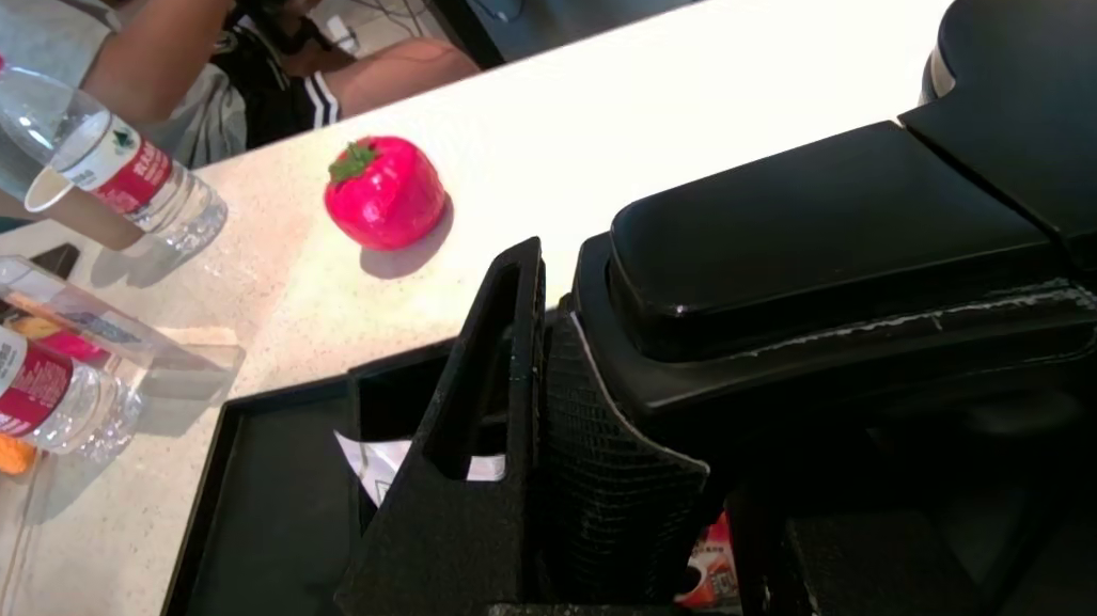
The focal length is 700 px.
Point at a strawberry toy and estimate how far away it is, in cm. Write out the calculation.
Pixel: (385, 193)
Edge pixels: (343, 152), (425, 234)
Apparent span = sqrt((425 - 343)^2 + (234 - 152)^2) = 116 px
Actual span: about 7.8 cm
Depth = focal length * actual span / apparent span = 700 * 7.8 / 116 = 47.1 cm
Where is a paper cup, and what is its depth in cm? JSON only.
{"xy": [57, 199], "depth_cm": 58.6}
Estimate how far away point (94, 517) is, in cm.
49.2
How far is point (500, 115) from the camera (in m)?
0.511
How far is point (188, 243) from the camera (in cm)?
60.6
